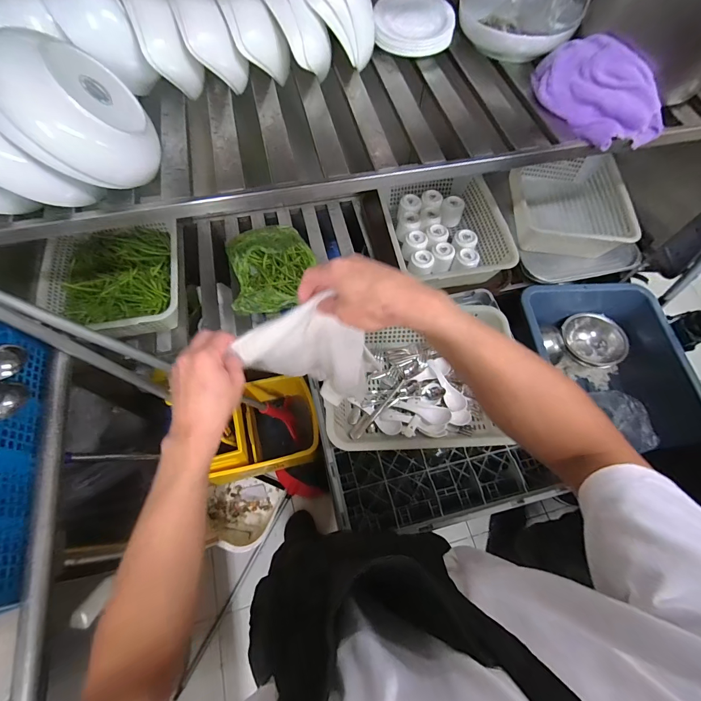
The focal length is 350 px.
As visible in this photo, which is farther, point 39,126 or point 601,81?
point 601,81

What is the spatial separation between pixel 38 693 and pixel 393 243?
0.980 metres

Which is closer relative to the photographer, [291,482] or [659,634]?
[659,634]

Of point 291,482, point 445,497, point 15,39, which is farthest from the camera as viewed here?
point 291,482

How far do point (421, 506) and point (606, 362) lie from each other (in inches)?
26.77

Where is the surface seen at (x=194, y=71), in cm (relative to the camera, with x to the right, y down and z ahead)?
(-27.0, -48.1, 61.2)

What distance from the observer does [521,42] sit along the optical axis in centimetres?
64.7

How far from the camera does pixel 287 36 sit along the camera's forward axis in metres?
0.600

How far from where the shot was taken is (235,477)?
53.36 inches

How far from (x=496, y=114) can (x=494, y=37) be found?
0.161m

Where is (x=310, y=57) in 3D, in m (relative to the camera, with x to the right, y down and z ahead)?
(-0.070, -0.515, 0.623)

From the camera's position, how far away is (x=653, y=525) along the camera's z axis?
0.241 meters

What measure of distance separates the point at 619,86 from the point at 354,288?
0.617 meters

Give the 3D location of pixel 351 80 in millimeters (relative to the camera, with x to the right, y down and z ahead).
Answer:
(2, -509, 669)

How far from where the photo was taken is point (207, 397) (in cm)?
37.8

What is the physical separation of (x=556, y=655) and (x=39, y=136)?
71.1cm

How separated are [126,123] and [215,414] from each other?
0.424 metres

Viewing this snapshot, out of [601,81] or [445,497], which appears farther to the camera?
[445,497]

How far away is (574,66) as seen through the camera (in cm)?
60.2

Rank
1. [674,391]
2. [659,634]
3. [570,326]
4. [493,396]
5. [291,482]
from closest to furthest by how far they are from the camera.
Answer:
[659,634], [493,396], [674,391], [570,326], [291,482]

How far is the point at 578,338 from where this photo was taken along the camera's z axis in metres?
1.107

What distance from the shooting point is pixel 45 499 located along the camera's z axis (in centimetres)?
53.0

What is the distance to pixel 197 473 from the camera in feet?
1.177
